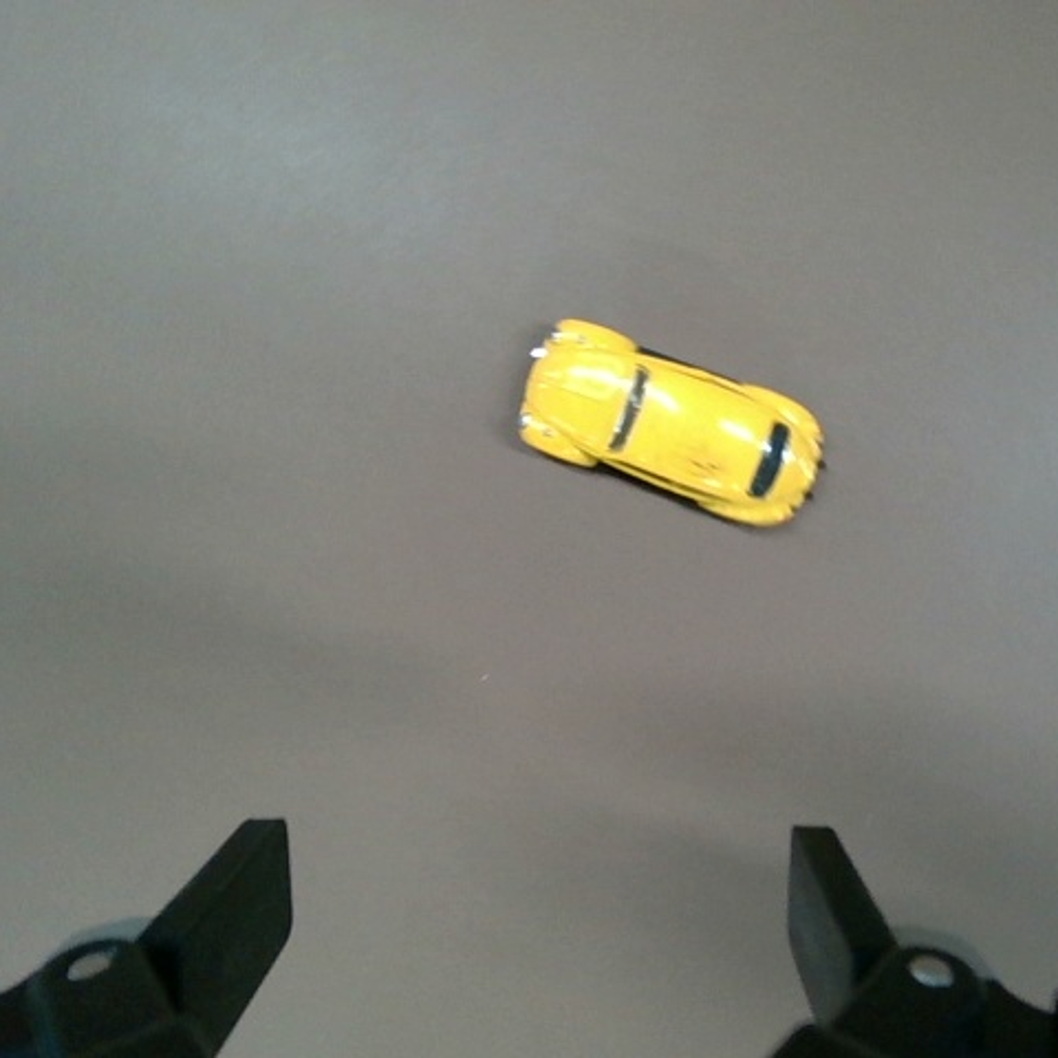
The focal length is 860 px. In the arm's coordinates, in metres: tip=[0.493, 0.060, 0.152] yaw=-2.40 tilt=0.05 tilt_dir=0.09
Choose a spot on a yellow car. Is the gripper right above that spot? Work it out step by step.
Yellow car: pixel (732, 446)
Where the gripper would land: (586, 653)
Gap right in the image ~ 0.050 m
Gap up in the image ~ 0.076 m
Image right, in the arm's axes = (cos(yaw), sin(yaw)) = (cos(-2.40), sin(-2.40)) = (-0.737, -0.675)
Image up, in the arm's axes = (-sin(yaw), cos(yaw)) = (0.675, -0.737)
Move = gap right * image right + gap up * image up = 0.050 * (-0.737, -0.675) + 0.076 * (0.675, -0.737) = (0.014, -0.090) m
New position = tip + move = (0.493, 0.060) + (0.014, -0.090) = (0.507, -0.030) m
Length of the move = sqrt(0.014**2 + (-0.090)**2) = 0.091 m
Lined up (within 0.02 m)? 0.091 >= 0.02, so no
